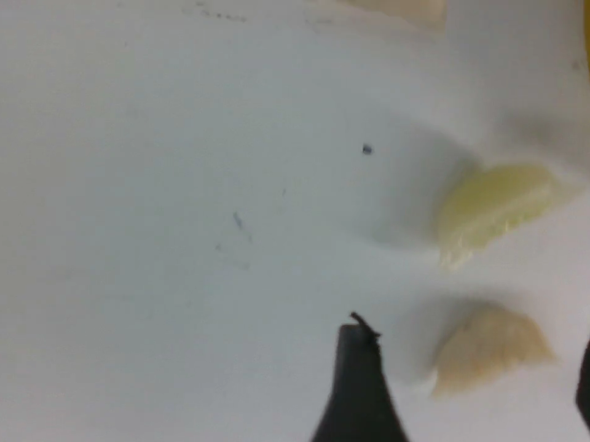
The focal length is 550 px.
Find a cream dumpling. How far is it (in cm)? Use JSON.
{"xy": [487, 347], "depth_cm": 24.5}
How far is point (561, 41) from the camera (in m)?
0.235
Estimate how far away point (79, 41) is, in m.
0.215
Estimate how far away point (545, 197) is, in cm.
23.1
